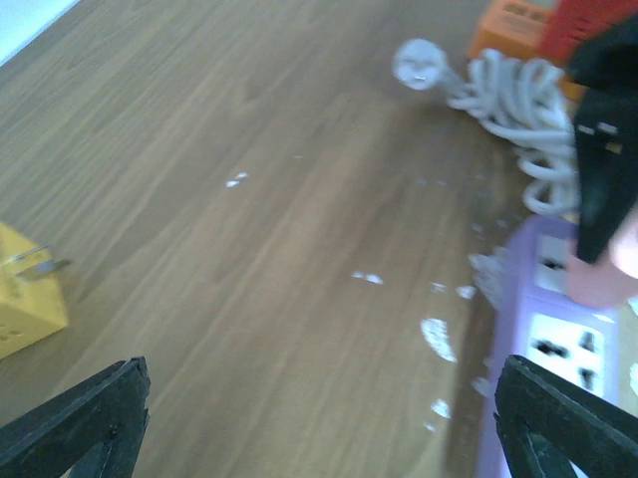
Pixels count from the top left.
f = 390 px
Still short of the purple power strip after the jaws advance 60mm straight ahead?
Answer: Yes.
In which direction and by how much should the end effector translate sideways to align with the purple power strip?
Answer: Right by 112mm.
